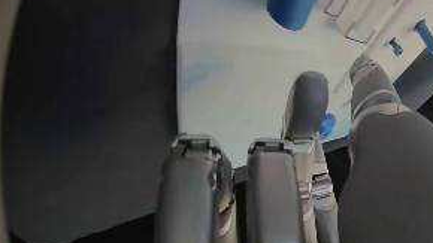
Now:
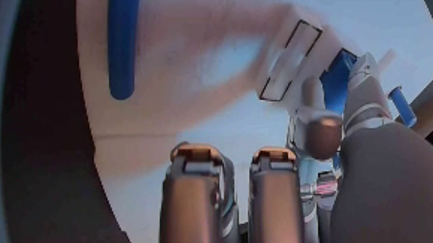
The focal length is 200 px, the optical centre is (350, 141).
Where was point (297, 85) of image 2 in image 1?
[351, 4]
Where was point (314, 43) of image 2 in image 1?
out of view
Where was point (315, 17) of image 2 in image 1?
out of view
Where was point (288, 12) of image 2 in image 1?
out of view
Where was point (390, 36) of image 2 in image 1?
out of view
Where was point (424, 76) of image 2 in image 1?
out of view
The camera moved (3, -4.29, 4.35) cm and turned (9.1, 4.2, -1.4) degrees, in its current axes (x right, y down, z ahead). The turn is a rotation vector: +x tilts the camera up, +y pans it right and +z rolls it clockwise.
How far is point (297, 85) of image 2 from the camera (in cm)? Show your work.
In image 1: (351, 4)
Lens distortion: too large to triangulate
Depth ≈ 14.2 cm
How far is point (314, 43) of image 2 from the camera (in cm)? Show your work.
In image 1: out of view, so can't triangulate
Depth ≈ 12.2 cm
